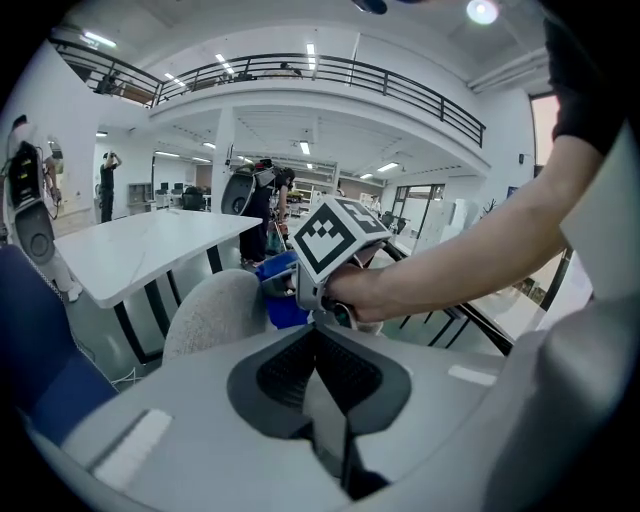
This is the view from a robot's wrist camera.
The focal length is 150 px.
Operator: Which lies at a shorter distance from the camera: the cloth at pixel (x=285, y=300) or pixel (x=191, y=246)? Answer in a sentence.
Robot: That would be the cloth at pixel (x=285, y=300).
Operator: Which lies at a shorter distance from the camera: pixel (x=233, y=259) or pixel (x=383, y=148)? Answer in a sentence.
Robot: That would be pixel (x=233, y=259).
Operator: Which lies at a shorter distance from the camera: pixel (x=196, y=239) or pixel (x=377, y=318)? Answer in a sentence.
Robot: That would be pixel (x=377, y=318).
